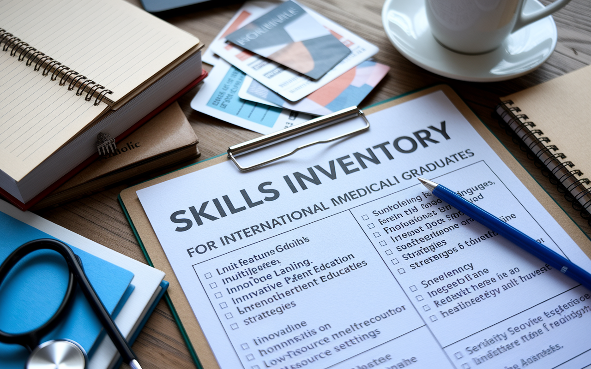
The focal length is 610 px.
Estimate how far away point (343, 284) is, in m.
0.355
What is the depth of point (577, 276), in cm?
36.0
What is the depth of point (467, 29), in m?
0.429
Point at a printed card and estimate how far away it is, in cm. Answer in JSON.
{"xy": [324, 94], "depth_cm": 44.3}
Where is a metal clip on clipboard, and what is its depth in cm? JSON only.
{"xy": [296, 133], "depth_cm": 41.9}
